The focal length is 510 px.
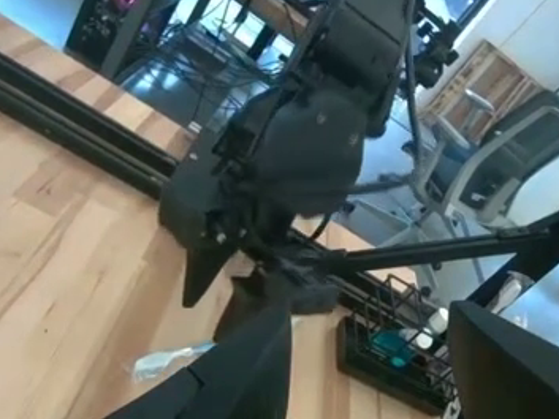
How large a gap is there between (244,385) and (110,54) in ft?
6.463

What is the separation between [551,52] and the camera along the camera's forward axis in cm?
402.2

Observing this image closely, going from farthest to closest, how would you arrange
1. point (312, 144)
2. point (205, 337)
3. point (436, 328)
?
1. point (436, 328)
2. point (205, 337)
3. point (312, 144)

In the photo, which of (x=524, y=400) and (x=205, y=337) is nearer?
(x=524, y=400)

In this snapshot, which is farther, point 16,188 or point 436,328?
point 436,328

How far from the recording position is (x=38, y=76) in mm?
639

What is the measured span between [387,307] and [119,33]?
1.532m

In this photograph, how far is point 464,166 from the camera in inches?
92.34

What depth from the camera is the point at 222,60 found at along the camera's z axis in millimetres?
2899

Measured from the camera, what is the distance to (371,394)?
57.6 centimetres

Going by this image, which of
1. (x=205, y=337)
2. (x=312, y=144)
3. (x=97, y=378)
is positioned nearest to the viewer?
(x=312, y=144)

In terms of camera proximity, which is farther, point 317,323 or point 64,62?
point 64,62

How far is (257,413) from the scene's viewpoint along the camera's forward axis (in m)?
0.072

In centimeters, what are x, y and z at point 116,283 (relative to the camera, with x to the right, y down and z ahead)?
(-15.2, 7.0, 49.6)

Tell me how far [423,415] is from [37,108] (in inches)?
22.59

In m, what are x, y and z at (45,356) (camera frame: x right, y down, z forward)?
(-0.178, 0.113, 0.405)

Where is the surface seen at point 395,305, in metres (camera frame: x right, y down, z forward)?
(0.148, 0.123, 0.640)

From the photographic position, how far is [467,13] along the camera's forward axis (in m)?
4.170

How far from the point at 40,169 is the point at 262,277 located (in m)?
0.300

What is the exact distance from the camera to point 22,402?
1.217ft

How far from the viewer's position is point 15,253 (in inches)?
18.10

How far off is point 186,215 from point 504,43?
4.432 m

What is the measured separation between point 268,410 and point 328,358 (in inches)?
20.62
